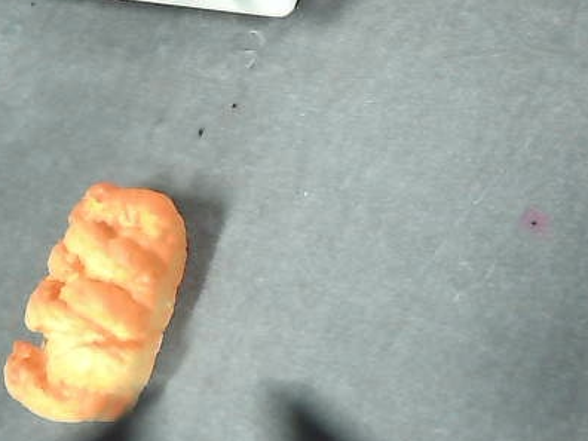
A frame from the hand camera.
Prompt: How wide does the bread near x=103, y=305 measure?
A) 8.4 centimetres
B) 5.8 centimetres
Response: B

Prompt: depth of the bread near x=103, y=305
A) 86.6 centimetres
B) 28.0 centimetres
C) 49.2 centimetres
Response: B

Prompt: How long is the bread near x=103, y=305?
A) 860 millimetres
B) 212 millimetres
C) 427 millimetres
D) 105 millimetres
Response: D

